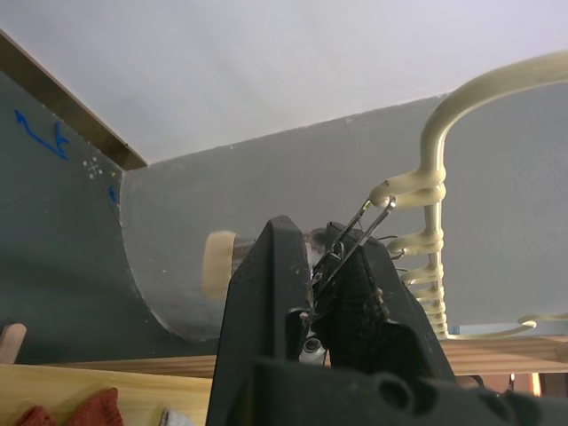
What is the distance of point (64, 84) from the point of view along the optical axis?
0.758m

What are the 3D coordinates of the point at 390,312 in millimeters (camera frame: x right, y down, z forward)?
(20, 18, 63)

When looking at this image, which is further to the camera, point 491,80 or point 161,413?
point 161,413

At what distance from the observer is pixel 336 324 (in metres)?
0.077

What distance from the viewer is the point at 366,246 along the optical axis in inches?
3.06

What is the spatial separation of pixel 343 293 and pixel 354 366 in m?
0.015

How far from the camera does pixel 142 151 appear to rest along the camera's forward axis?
982 millimetres

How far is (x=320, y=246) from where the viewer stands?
85mm

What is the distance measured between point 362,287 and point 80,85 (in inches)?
34.87

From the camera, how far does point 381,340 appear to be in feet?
0.209

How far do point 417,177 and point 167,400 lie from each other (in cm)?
31.5

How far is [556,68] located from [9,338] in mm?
873

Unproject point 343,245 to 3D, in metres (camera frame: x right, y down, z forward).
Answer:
(0.014, 0.008, 0.081)

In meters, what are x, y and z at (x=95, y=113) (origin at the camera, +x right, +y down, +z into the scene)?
(-0.457, -0.241, 0.837)

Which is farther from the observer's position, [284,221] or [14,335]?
[14,335]

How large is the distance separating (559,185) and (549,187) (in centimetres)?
1.9

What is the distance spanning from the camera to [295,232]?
0.256 ft

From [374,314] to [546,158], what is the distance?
832mm

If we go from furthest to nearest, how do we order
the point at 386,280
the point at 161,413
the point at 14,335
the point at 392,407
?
the point at 14,335 > the point at 161,413 > the point at 386,280 > the point at 392,407

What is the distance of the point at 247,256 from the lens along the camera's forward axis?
0.076 meters

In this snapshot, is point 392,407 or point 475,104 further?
point 475,104

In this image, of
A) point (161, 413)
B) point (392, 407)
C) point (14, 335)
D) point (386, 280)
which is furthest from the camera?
point (14, 335)

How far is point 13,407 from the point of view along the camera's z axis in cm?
20.4
